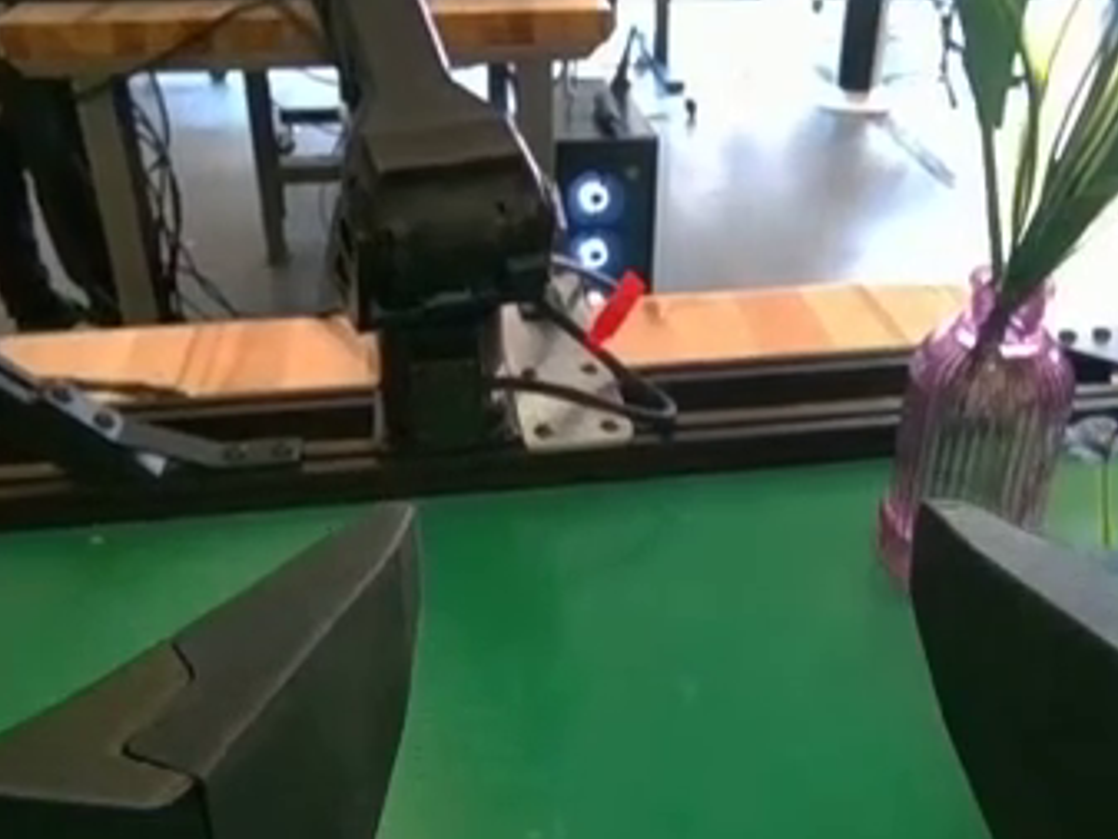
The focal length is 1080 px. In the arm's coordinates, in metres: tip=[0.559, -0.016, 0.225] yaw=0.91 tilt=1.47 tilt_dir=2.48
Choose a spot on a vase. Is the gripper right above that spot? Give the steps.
Vase: at (990, 383)
Where the gripper would land: below the picture
Offset right in the picture ≈ 0.134 m
Offset up in the picture ≈ 0.260 m
Picture right, in the arm's axes = (cos(yaw), sin(yaw)) = (cos(0.91), sin(0.91)) = (0.614, 0.790)
Picture up, in the arm's axes = (-sin(yaw), cos(yaw)) = (-0.790, 0.614)
Move = offset right * picture right + offset up * picture up = 0.134 * (0.614, 0.790) + 0.260 * (-0.790, 0.614) = (-0.123, 0.266) m
Goal = tip + move = (0.559, -0.016) + (-0.123, 0.266) = (0.436, 0.250) m
Length of the move = sqrt((-0.123)^2 + 0.266^2) = 0.293 m
Lined up (within 0.02 m)? 0.293 >= 0.02, so no
